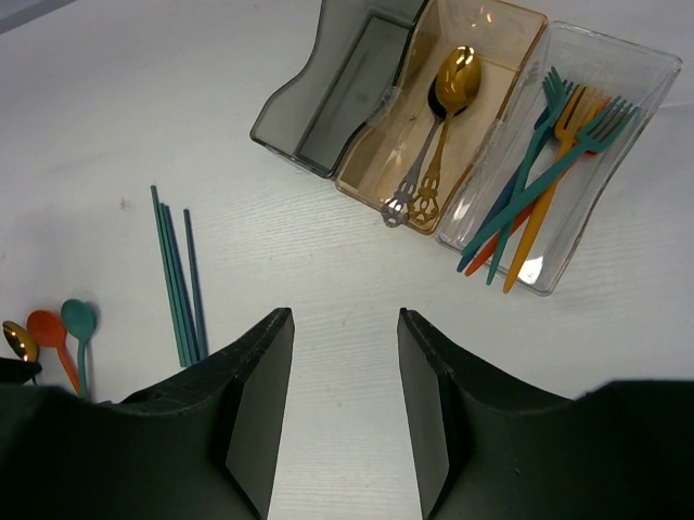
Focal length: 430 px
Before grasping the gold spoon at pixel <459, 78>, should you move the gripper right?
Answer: yep
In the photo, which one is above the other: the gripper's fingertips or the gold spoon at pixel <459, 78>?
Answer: the gold spoon at pixel <459, 78>
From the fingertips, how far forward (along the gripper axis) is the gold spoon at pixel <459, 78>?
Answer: 232 mm
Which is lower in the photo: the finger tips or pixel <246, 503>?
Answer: pixel <246, 503>
